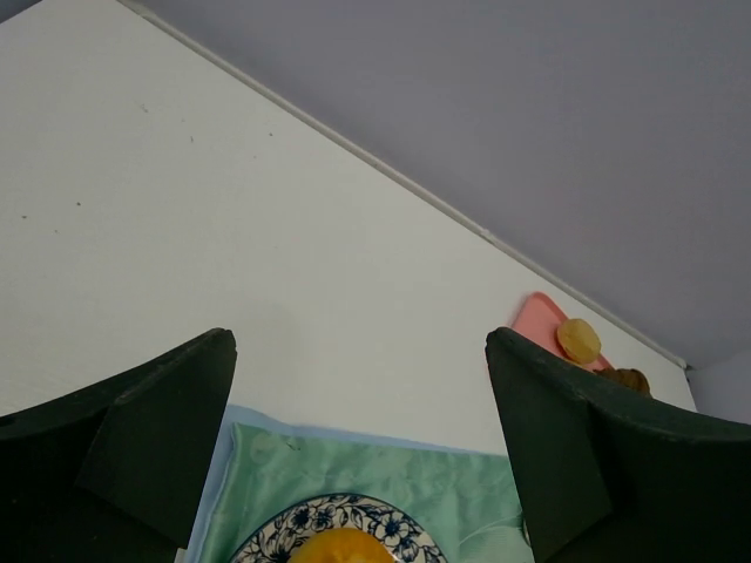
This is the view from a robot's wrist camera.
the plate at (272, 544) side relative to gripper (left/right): Left
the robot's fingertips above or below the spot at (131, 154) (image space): Below
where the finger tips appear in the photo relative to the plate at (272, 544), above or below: Above
